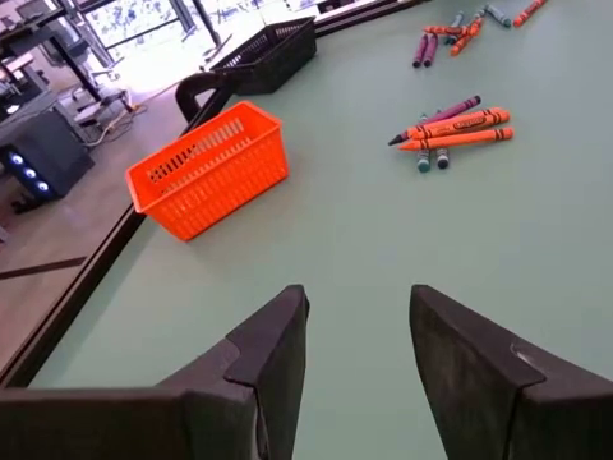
Q1. where's the orange crayon at pixel x=503, y=133 from the tool tip, lateral vertical and depth
Reply in plain English.
A1. Should be 14.1 cm right, 1.7 cm up and 25.1 cm forward.

